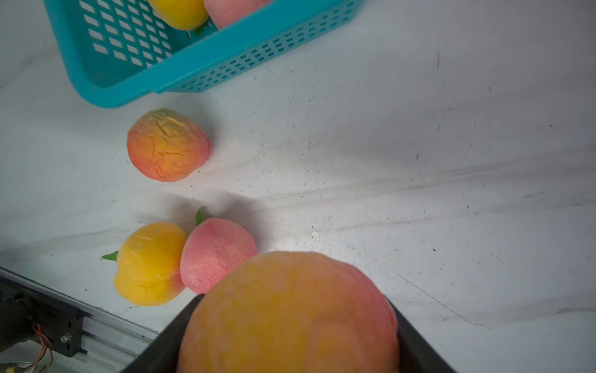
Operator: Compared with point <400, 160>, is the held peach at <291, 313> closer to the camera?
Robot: yes
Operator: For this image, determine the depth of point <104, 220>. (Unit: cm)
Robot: approx. 28.8 cm
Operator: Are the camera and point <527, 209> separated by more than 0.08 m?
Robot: yes
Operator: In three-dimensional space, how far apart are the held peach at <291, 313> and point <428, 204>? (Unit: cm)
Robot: approx. 20.9 cm
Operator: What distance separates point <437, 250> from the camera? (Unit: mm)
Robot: approx. 213 mm
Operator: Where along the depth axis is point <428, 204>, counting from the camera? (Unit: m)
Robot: approx. 0.211 m
